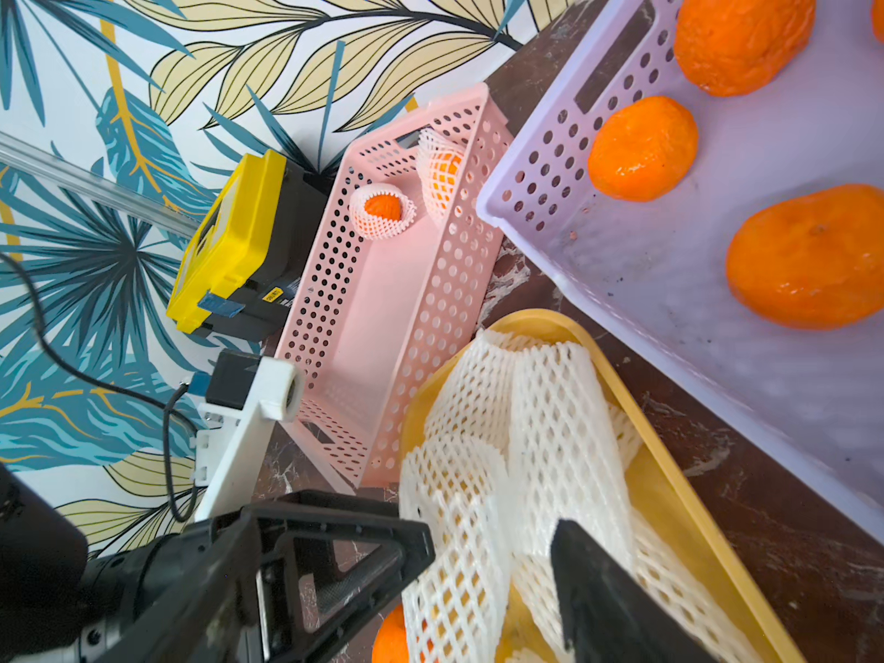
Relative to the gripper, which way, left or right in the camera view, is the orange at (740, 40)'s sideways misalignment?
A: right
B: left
A
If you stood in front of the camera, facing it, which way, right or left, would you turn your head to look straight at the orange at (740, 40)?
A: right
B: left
B
